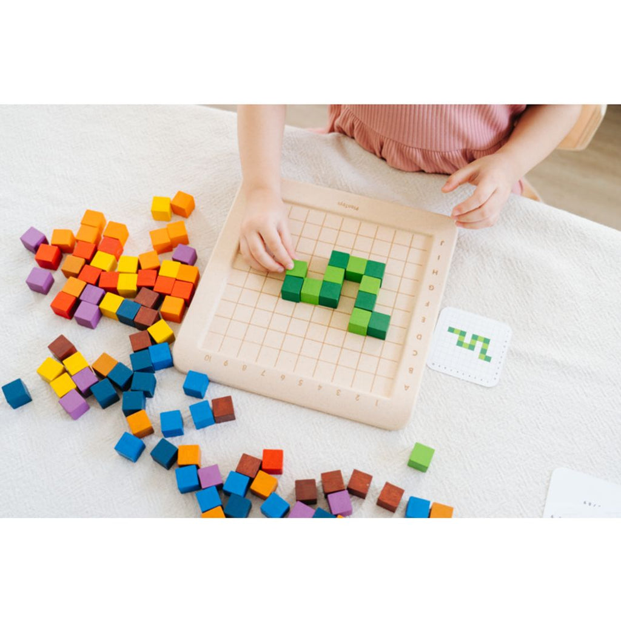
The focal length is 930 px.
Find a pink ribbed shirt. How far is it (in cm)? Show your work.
Location: (428, 133)
Opposite edges: (327, 129), (508, 136)
Size in the image = sqrt((508 - 327)^2 + (136 - 129)^2) = 181 px
Actual size ≈ 20.9 cm
Depth = focal length * actual size / size in the image = 930 * 20.9 / 181 = 107.4 cm
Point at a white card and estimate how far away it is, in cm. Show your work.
Location: (469, 346)
Opposite edges: (433, 332), (503, 361)
Size in the image = sqrt((503 - 433)^2 + (361 - 332)^2) = 76 px
Actual size ≈ 8.2 cm
Depth = focal length * actual size / size in the image = 930 * 8.2 / 76 = 100.3 cm
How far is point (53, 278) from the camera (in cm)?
103.4
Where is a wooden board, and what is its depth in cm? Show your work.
Location: (319, 334)
Opposite edges: (176, 359), (449, 264)
Size in the image = sqrt((449 - 176)^2 + (359 - 264)^2) = 289 px
Actual size ≈ 30.7 cm
Depth = focal length * actual size / size in the image = 930 * 30.7 / 289 = 98.8 cm
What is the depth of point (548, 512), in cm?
93.3
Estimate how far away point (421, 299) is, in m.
1.00
